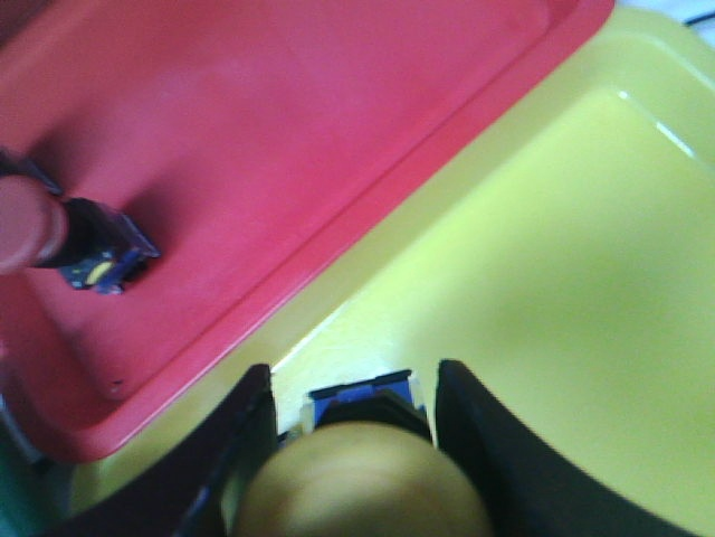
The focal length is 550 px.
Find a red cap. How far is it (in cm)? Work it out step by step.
Pixel: (34, 218)
Edge pixels: (34, 180), (34, 264)
Span in the image = 264 - 180 = 84 px
Real span ≈ 3.3 cm
Distance = focal length × real span / span in the image = 550 × 3.3 / 84 = 21.6 cm
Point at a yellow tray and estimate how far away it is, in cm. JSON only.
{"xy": [550, 263], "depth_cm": 24.6}
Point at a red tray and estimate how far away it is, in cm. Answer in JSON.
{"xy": [254, 129], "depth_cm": 28.4}
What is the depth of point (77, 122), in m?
0.31
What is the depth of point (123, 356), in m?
0.28
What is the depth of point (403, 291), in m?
0.26
